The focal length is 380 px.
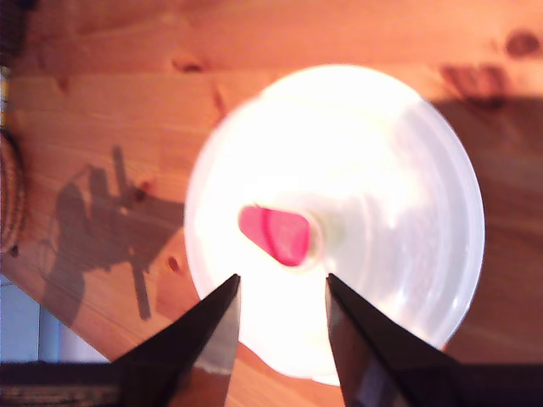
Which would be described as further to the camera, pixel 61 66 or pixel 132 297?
pixel 61 66

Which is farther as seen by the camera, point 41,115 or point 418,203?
point 41,115

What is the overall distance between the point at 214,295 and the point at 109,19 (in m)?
0.425

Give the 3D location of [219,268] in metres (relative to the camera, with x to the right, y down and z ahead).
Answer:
(-0.047, 0.053, 0.316)

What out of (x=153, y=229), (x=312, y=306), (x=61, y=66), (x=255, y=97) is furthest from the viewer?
(x=61, y=66)

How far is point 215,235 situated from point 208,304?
0.212 metres

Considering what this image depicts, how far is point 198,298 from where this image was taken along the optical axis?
1.140 feet

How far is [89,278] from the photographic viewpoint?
467 millimetres

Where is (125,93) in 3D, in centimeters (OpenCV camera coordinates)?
(-16.1, -11.7, 41.2)

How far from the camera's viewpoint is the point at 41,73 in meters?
0.534

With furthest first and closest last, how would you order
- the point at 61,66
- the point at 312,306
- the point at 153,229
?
the point at 61,66 > the point at 153,229 > the point at 312,306

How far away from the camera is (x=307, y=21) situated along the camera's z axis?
0.904 feet

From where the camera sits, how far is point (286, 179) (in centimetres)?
28.0

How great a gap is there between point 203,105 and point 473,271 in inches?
9.81

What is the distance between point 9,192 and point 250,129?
0.465 m

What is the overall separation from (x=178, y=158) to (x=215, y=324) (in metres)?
0.287

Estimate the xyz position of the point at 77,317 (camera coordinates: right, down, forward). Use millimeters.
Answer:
(-250, 144, 488)

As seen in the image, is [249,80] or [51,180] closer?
[249,80]

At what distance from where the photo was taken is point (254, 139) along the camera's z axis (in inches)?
11.28

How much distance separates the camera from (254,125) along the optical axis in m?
0.283

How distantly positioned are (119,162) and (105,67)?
0.363 ft

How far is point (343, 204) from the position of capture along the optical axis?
25.2 cm

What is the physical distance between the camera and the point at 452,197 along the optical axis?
0.206m
